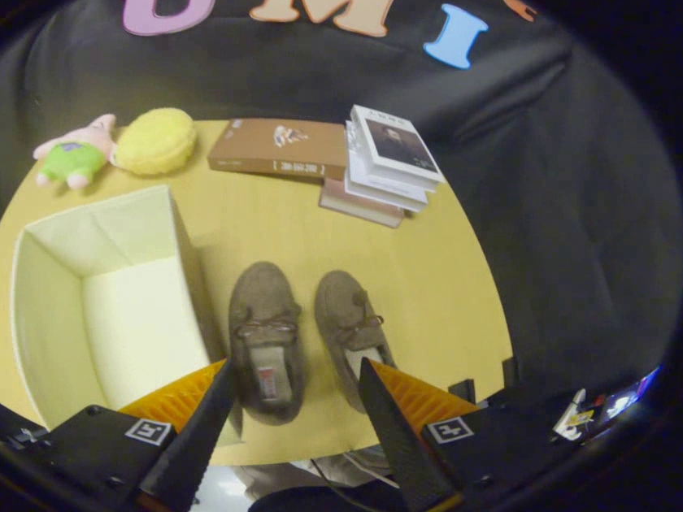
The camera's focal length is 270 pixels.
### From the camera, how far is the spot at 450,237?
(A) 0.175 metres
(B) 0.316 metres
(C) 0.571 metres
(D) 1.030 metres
C

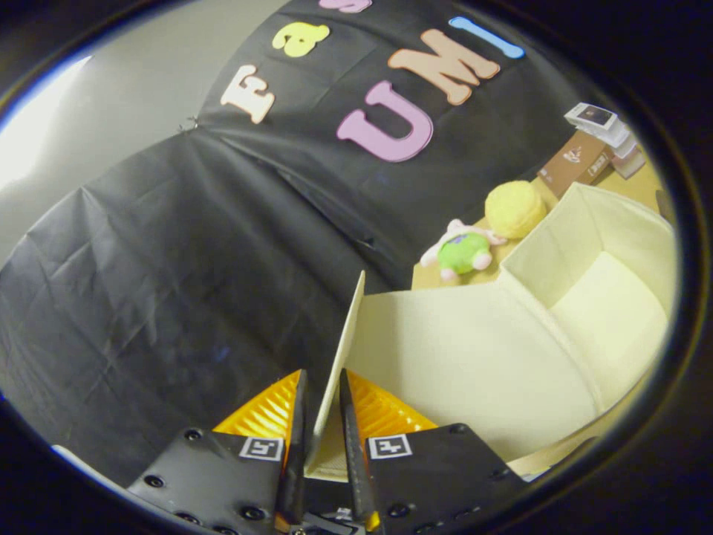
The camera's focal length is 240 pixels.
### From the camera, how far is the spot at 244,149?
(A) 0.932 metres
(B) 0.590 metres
A

